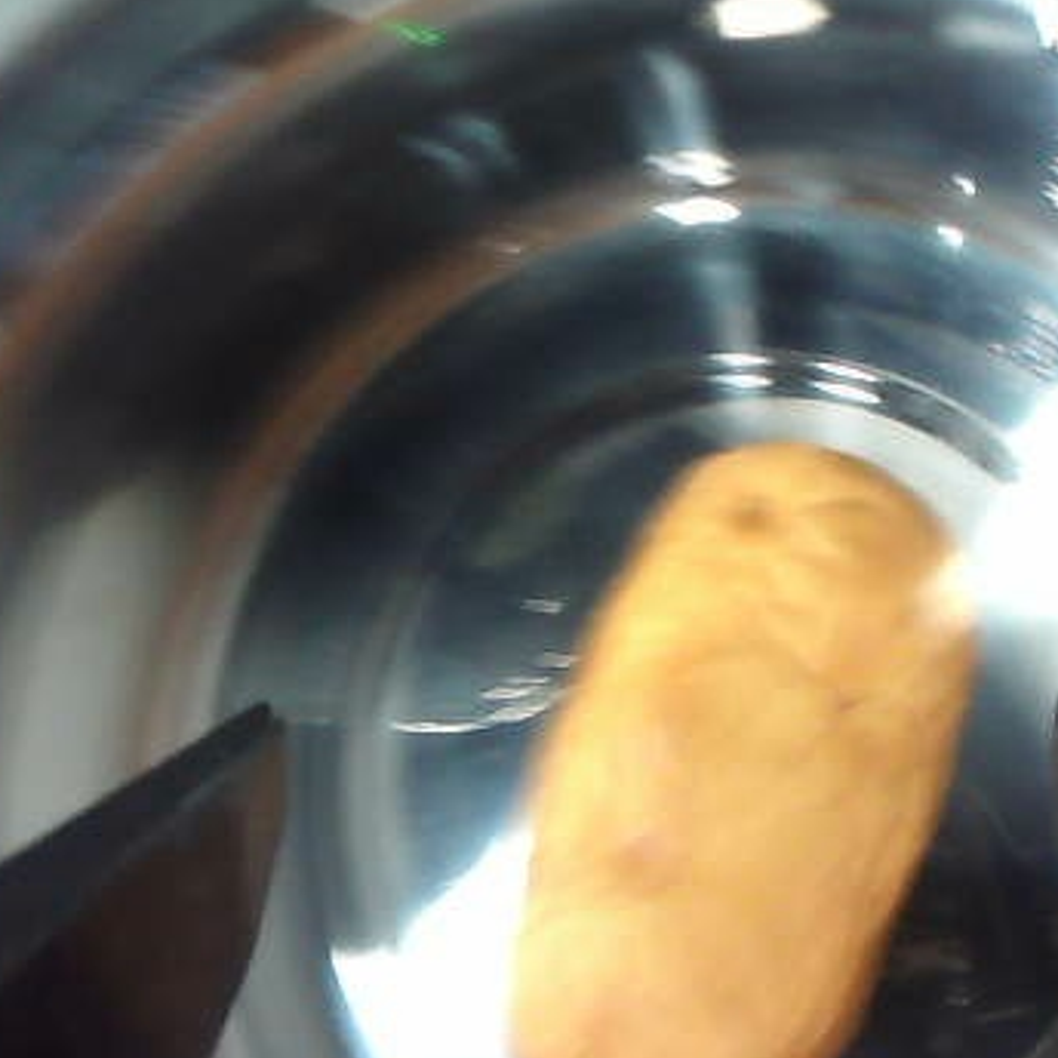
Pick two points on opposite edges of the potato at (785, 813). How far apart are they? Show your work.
True span ≈ 4.8 cm
Opposite edges: (555, 725), (917, 864)
Span in pixels = sqrt((917 - 555)^2 + (864 - 725)^2) = 388 px
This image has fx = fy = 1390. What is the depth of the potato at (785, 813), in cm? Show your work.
Distance from the camera = focal length * true span / span in pixels = 1390 * 4.8 / 388 = 17.2 cm
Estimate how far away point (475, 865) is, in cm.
23.2
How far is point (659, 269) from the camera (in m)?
0.242
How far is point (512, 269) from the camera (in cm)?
24.2
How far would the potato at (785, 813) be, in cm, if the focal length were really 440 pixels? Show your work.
Distance from the camera = focal length * true span / span in pixels = 440 * 4.8 / 388 = 5.4 cm
